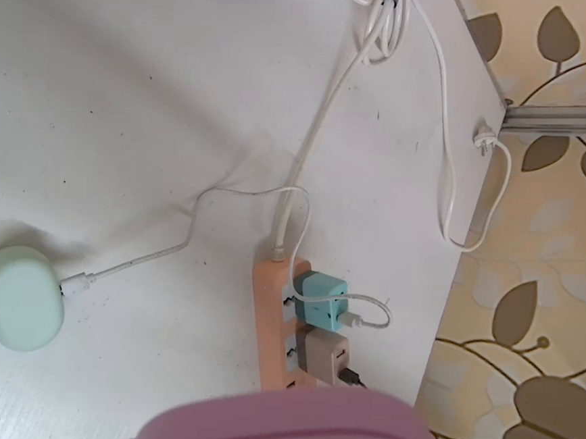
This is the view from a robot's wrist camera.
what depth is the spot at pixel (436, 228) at 673 millimeters
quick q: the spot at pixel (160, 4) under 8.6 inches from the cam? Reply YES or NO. NO
